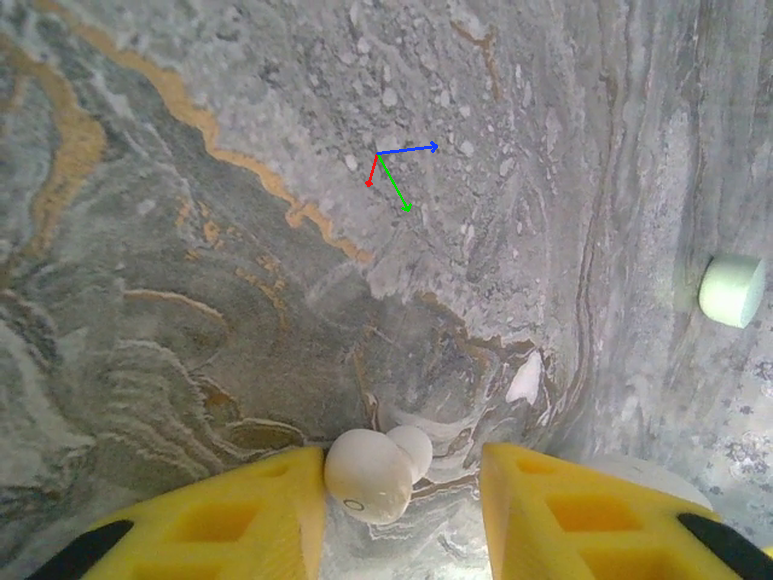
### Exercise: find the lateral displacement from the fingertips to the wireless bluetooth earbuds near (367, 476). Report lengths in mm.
Left: 6 mm

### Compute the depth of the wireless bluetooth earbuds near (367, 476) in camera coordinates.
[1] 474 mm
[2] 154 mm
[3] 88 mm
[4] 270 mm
[3]

